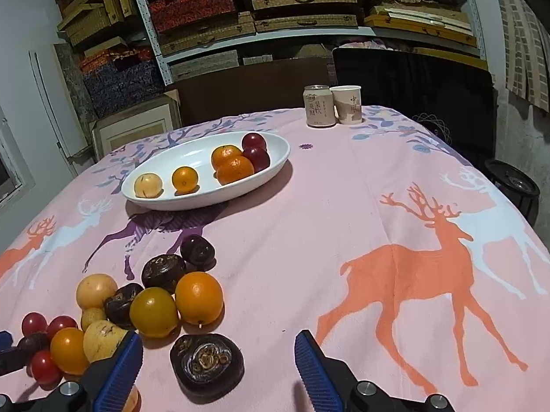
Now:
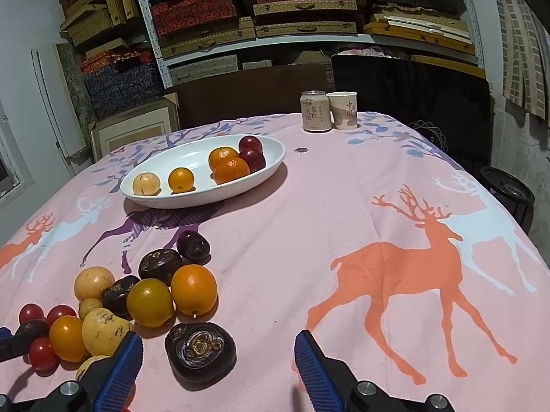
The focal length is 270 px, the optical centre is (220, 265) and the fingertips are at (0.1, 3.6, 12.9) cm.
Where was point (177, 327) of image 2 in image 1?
[182, 339]
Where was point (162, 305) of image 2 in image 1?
[166, 315]
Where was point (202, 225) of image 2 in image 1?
[206, 228]
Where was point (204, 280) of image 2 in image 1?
[209, 288]
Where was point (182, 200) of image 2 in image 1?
[184, 202]
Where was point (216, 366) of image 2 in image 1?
[223, 380]
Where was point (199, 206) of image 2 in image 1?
[202, 208]
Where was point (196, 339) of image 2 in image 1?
[202, 351]
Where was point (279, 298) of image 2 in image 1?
[287, 306]
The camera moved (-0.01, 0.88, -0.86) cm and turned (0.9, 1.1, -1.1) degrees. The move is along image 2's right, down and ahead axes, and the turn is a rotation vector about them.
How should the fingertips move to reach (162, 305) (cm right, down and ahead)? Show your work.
Match in image 1: (166, 315)
Lens distortion: too large to triangulate
Depth ≈ 19.6 cm
Right of the camera = (x − centre x) × depth / focal length = (162 − 220) × 19.6 / 270 = -4.2 cm
Down from the camera = (y − centre y) × depth / focal length = (305 − 265) × 19.6 / 270 = 2.9 cm
From the fingertips = (right, down, depth) − fingertips = (-4.2, 2.9, 19.6) − (0.1, 3.6, 12.9) = (-4.3, -0.7, 6.7) cm
Would the fingertips close on that exact spot? no
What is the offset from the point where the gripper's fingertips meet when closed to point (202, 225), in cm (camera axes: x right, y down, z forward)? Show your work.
Match in image 1: (206, 228)
Lens distortion: small
Without the rotation = (206, 228) rotated by (-0.9, -1.1, 1.1) degrees = (202, 232)
Disparity in y = 232 − 225 = 7 px, too small to triangulate
Depth ≈ 30.7 cm
Right of the camera = (x − centre x) × depth / focal length = (202 − 220) × 30.7 / 270 = -2.0 cm
Down from the camera = (y − centre y) × depth / focal length = (225 − 265) × 30.7 / 270 = -4.5 cm
From the fingertips = (right, down, depth) − fingertips = (-2.0, -4.5, 30.7) − (0.1, 3.6, 12.9) = (-2.1, -8.1, 17.8) cm
Would the fingertips close on that exact spot? no
